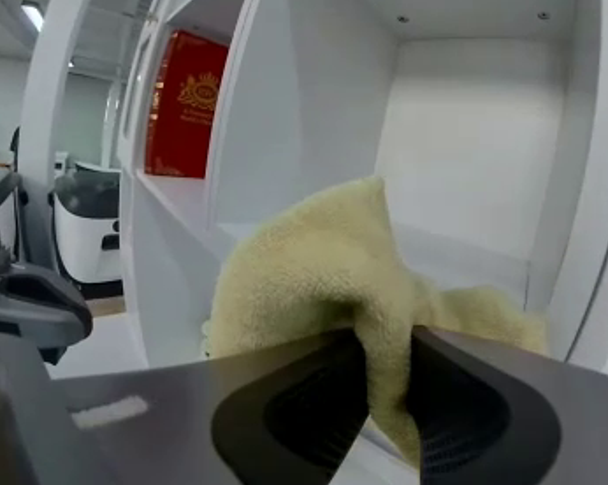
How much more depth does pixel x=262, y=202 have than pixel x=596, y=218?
About 23.3 centimeters
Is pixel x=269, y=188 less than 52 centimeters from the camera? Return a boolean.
True
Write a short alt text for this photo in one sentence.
A robot gripper holds a fuzzy pale yellow cloth in front of white shelving.
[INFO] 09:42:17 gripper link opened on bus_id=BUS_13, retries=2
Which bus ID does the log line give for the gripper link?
The log line gives the bus ID as BUS_13.
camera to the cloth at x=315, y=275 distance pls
About 8.8 centimeters
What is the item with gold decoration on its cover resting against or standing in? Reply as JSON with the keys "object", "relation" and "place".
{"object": "red book", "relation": "in", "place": "white shelf compartment"}
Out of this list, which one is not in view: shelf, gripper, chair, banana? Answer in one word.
Banana
